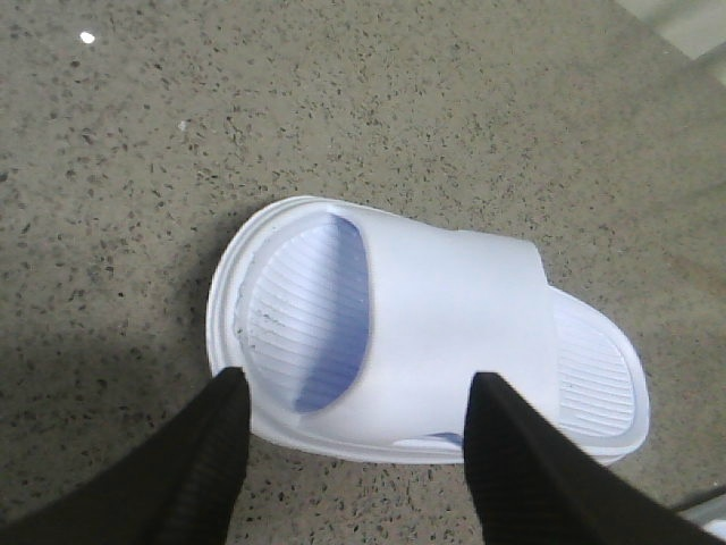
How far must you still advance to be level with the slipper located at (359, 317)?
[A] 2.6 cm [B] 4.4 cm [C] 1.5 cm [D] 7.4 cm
D
